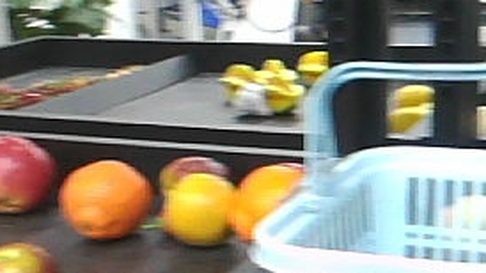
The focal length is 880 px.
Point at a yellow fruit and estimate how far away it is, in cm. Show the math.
Position in the image: (195, 210)
Edges: (193, 245), (202, 175)
Span in pixels = sqrt((202 - 193)^2 + (245 - 175)^2) = 71 px
Actual span: about 7.9 cm
Depth = focal length * actual span / span in pixels = 880 * 7.9 / 71 = 97.9 cm
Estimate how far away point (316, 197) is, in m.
0.67
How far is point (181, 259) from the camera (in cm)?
96.3
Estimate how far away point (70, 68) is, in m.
2.13
